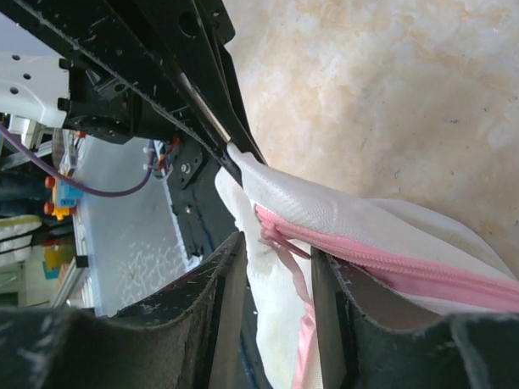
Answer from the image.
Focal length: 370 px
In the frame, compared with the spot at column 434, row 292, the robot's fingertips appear higher.
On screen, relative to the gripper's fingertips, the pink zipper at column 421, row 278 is lower.
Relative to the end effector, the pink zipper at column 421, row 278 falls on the right.
